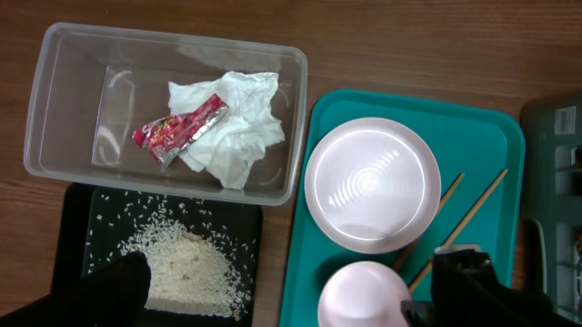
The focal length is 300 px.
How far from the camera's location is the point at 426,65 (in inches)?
17.25

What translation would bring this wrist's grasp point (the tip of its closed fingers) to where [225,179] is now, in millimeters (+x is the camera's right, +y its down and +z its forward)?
(-89, -14, 309)

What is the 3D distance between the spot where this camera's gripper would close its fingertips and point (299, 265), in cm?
34.2

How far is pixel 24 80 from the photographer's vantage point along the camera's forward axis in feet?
1.481

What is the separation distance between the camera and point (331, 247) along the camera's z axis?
421 millimetres

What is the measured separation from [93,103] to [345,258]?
1.406 ft

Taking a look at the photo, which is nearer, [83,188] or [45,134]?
[45,134]

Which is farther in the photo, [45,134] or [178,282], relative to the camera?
[178,282]

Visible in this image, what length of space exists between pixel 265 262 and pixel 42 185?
0.355 meters

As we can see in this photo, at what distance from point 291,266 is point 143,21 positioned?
0.433 m

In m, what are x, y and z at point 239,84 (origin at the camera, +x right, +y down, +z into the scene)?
(-0.074, -0.114, 0.416)

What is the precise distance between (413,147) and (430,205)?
0.277 feet

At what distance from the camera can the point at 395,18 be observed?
0.443 meters

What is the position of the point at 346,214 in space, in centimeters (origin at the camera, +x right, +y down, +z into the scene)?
(7.6, 7.1, 42.0)

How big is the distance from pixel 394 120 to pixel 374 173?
83 mm

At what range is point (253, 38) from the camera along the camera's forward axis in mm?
446

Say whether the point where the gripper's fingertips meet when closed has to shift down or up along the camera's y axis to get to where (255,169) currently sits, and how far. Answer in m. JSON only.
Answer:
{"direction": "up", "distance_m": 0.027}

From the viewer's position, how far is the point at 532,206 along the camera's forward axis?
1.315ft

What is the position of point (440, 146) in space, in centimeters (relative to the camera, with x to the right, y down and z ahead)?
(21.6, -2.6, 42.7)

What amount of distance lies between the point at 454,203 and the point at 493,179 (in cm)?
6.7

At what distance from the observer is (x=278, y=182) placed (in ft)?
1.413

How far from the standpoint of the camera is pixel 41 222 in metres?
0.435

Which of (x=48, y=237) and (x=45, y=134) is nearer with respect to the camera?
(x=45, y=134)

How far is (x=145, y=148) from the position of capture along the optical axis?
1.436 ft

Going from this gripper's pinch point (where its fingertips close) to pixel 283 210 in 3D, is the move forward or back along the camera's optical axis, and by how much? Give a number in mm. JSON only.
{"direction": "forward", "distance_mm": 333}
